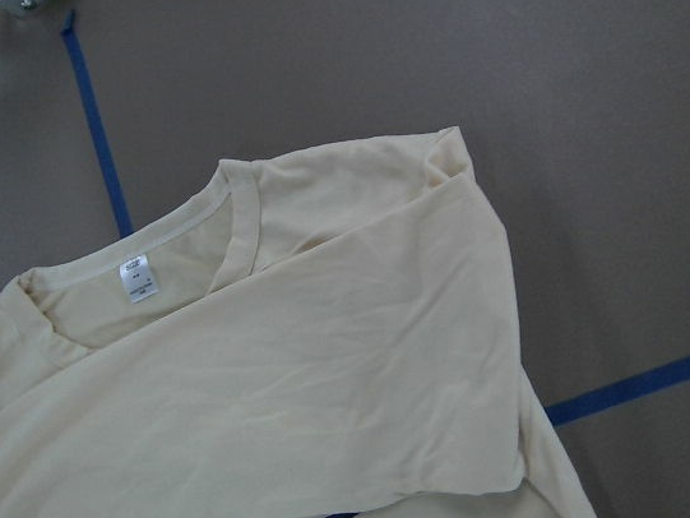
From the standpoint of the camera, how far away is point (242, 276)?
345 mm

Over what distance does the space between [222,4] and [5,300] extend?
0.24 m

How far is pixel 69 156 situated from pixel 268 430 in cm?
22.9

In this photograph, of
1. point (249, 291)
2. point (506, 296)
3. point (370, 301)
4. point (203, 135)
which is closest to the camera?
point (506, 296)

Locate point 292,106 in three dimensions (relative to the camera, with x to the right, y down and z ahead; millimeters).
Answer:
(-31, -92, 353)

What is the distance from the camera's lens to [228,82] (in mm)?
367

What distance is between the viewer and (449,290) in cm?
30.2

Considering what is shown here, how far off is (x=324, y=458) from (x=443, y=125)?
191 millimetres

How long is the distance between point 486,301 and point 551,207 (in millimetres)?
61

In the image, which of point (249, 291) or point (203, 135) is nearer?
point (249, 291)

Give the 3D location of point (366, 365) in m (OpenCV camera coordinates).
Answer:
(0.012, 0.057, 0.317)

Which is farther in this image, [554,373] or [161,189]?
[161,189]

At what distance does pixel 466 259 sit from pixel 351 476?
0.418 feet

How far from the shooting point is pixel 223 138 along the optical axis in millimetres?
364

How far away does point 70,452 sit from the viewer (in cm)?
36.0

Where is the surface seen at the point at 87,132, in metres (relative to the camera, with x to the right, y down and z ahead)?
(-0.173, -0.085, 0.395)

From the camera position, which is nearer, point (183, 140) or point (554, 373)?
point (554, 373)

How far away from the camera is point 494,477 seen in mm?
279

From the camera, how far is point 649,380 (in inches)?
11.03

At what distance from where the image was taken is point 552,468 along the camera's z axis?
0.28m

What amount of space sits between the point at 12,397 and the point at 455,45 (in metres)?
0.35

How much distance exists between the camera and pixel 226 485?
32.9 cm

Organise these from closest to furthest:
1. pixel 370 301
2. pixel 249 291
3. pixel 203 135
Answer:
pixel 370 301, pixel 249 291, pixel 203 135
